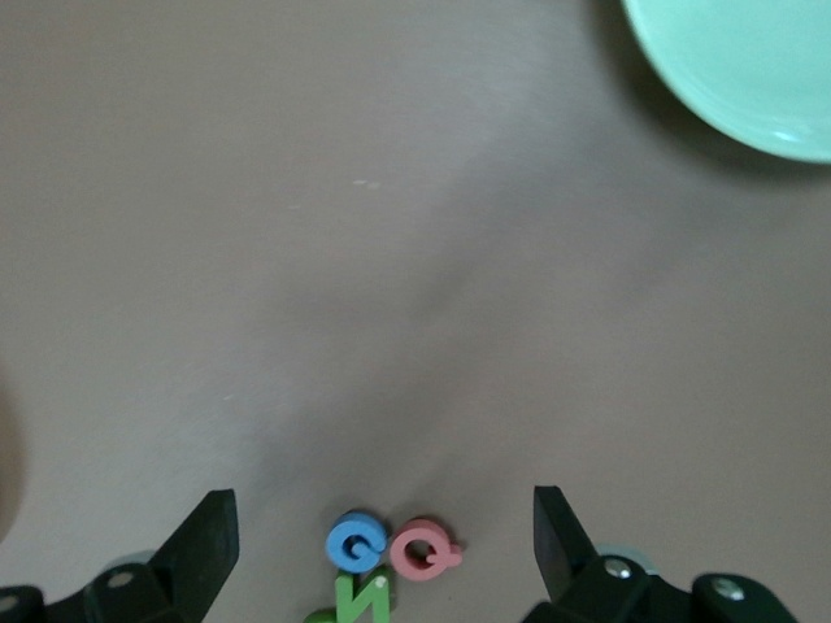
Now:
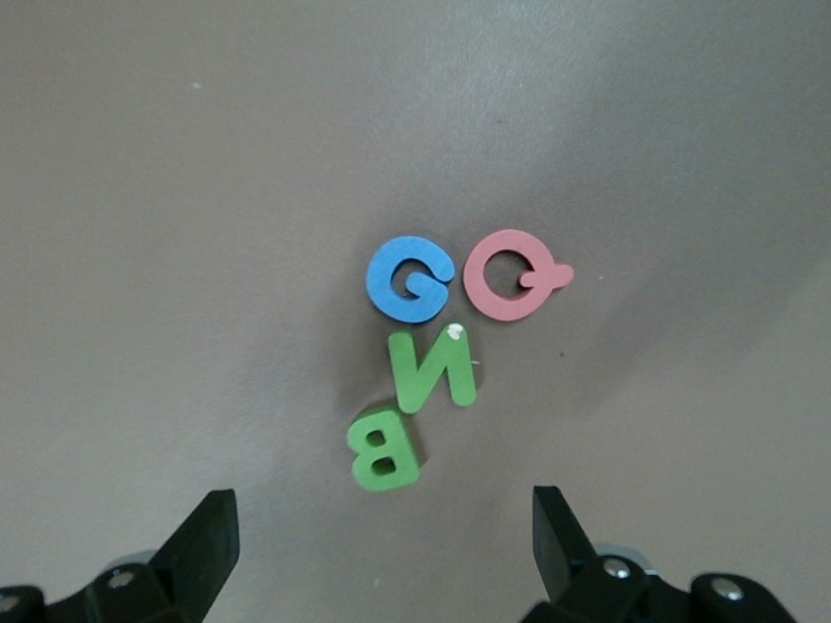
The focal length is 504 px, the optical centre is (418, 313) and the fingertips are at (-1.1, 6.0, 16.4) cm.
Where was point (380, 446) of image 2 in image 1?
out of view
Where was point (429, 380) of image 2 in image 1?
[359, 608]
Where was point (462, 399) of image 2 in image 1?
[380, 622]
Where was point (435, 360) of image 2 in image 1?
[365, 597]
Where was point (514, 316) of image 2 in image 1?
[421, 578]
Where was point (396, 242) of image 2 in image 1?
[348, 524]
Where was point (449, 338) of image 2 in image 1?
[376, 586]
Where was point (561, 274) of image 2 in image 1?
[453, 559]
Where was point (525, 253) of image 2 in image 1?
[431, 543]
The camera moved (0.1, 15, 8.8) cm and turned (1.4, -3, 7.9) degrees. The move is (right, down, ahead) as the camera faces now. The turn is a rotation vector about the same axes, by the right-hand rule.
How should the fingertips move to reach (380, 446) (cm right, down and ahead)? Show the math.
Same point in image 1: out of view, so can't triangulate
Depth by eye: about 19.6 cm
Right of the camera = (x - centre x) * depth / focal length = (380 - 418) * 19.6 / 504 = -1.5 cm
Down from the camera = (y - centre y) * depth / focal length = (446 - 313) * 19.6 / 504 = 5.2 cm
From the fingertips = (right, down, depth) - fingertips = (-1.5, 5.2, 19.6) - (-1.1, 6.0, 16.4) = (-0.4, -0.8, 3.2) cm
Between the fingers? no
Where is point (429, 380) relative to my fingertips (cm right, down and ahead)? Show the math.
Same point in image 1: (359, 608)
Lens distortion: small
Corrected for the turn = (359, 608) rotated by (-1.4, 3, -7.9) degrees = (427, 628)
Shift in y = 628 - 380 = 248 px
Pixels from centre = 628 - 313 = 315 px
Depth = (focal length * move down - pixels from centre * move ahead) / shift = (504 * 15 - 315 * 8.8) / 248 = (7560 - 2772) / 248 = 4788 / 248 = 19.3 cm
Right of the camera = (x - centre x) * depth / focal length = (429 - 418) * 19.3 / 504 = 0.4 cm
Down from the camera = (y - centre y) * depth / focal length = (380 - 313) * 19.3 / 504 = 2.6 cm
From the fingertips = (right, down, depth) - fingertips = (0.4, 2.6, 19.3) - (-1.1, 6.0, 16.4) = (1.5, -3.4, 2.9) cm
Between the fingers? no
